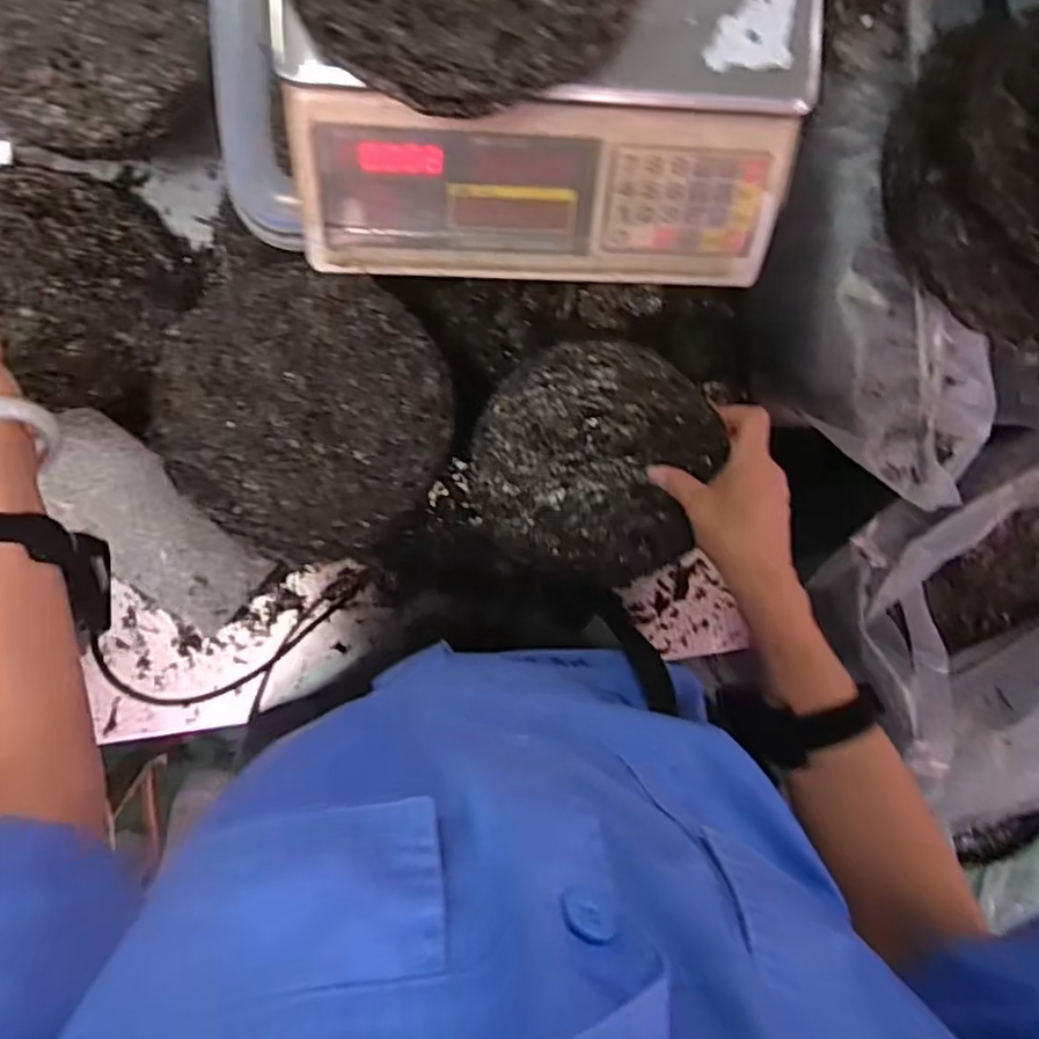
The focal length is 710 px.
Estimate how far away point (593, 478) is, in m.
0.55
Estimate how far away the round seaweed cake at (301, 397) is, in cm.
51.8
